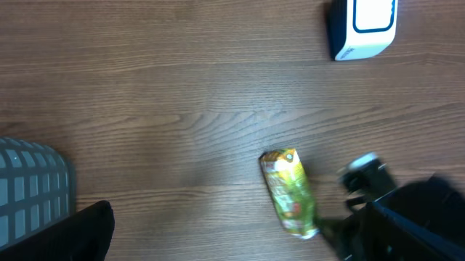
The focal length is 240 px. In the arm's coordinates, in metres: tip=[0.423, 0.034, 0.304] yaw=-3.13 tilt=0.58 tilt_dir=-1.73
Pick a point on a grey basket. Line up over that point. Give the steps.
Grey basket: pixel (38, 191)
Going straight down, the gripper lands at: (212, 171)
Offset right in the image ~ -0.211 m
Offset up in the image ~ -0.021 m
Image right, in the arm's axes = (cos(yaw), sin(yaw)) = (cos(-3.13), sin(-3.13)) = (-1.000, -0.012)
Image up, in the arm's axes = (-sin(yaw), cos(yaw)) = (0.012, -1.000)
Move = offset right * image right + offset up * image up = -0.211 * (-1.000, -0.012) + (-0.021) * (0.012, -1.000) = (0.211, 0.024) m
Goal = tip + move = (0.423, 0.034) + (0.211, 0.024) = (0.634, 0.058) m
Distance to move = sqrt(0.211**2 + 0.024**2) = 0.212 m
Lined up before the move (within 0.02 m)? 0.212 >= 0.02, so no
